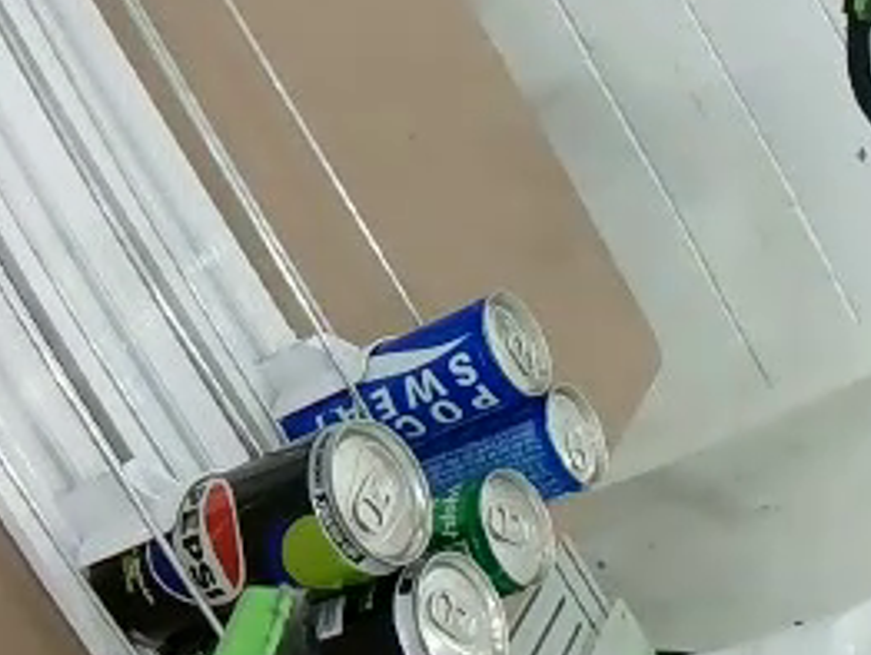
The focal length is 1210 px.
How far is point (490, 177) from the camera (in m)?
0.92
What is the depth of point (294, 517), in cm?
39.5
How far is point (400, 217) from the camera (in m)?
0.79
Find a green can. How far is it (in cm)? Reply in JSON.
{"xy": [497, 520], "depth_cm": 47.1}
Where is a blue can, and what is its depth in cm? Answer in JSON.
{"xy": [457, 370], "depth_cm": 53.5}
